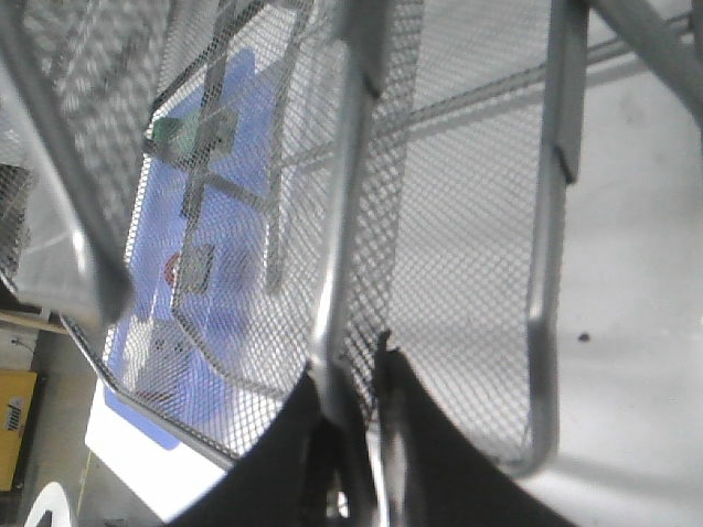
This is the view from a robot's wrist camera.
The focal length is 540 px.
Input: Could you estimate how far point (336, 351) is from the camera? (in centimeters)
Output: Around 8.8 cm.
Input: How far does point (522, 477) lie from the point of view of this shot? (in centimeters)
Output: Point (522, 477) sits about 15.2 cm away.
Input: What's the camera depth reading for point (662, 173)? (in centimeters)
Output: The camera is 18.4 cm from point (662, 173).
Input: Next, the distance between point (522, 477) and point (336, 351). (in centimeters)
Output: Roughly 9.2 cm in a straight line.
Input: Is point (216, 499) more distant from the camera than 4 cm?
Output: Yes
Input: Say how much deeper point (441, 254) sits than point (574, 124). (in centimeters)
Output: Around 12.0 cm, I think.
